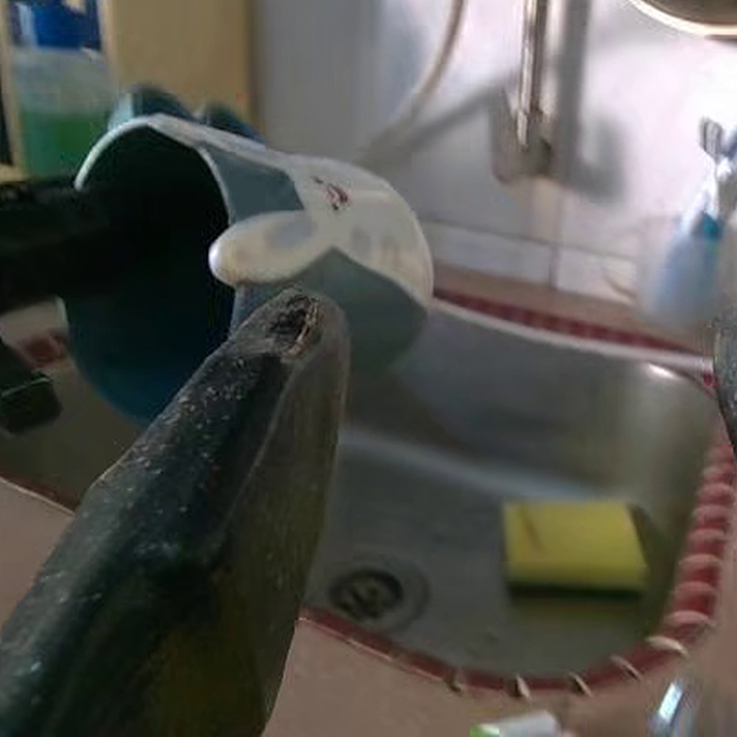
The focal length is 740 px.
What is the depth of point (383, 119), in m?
0.662
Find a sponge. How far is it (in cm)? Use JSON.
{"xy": [582, 545], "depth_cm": 52.1}
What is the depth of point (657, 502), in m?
0.526
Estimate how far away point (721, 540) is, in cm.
32.9
